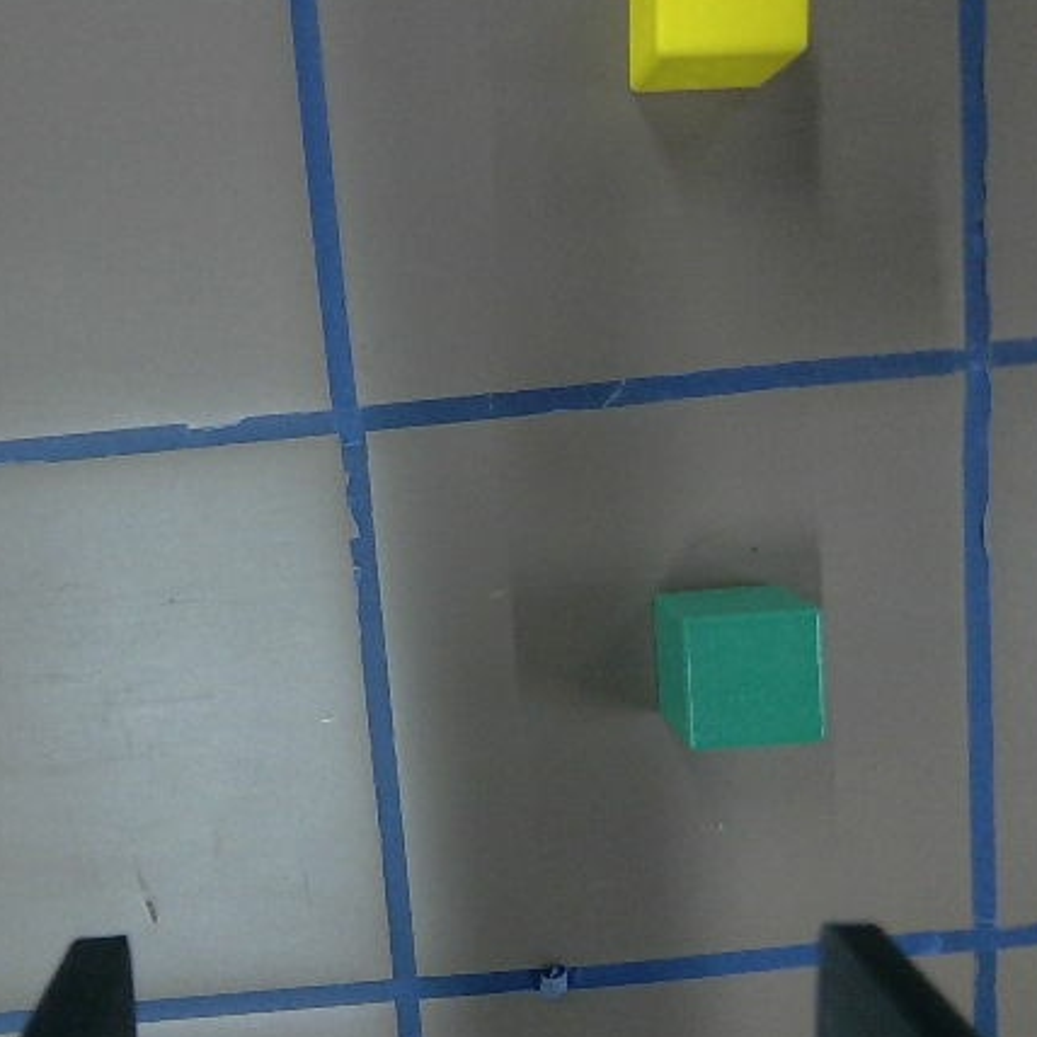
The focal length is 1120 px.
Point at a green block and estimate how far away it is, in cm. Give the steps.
Pixel: (742, 650)
Endpoints: (736, 587), (746, 744)
Apparent size = sqrt((746 - 736)**2 + (744 - 587)**2) = 157 px
Real size ~ 6.0 cm
Depth = focal length * real size / apparent size = 1120 * 6.0 / 157 = 42.8 cm
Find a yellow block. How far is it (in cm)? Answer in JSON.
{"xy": [715, 27], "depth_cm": 36.6}
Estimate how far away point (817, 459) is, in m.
0.43
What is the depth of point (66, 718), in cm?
45.6
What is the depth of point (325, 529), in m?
0.44
